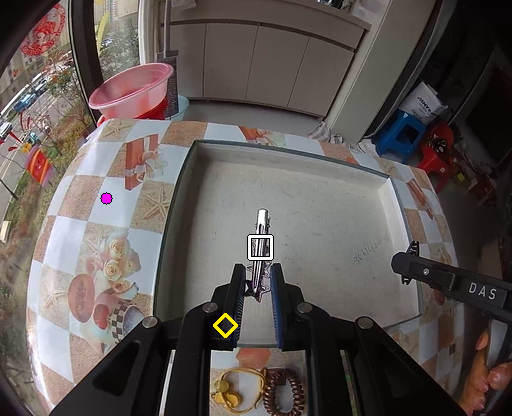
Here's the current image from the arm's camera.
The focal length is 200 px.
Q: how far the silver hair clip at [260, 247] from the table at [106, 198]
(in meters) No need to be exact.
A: 0.20
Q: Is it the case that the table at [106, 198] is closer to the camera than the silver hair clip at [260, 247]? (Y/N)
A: N
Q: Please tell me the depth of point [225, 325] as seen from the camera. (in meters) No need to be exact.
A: 0.07
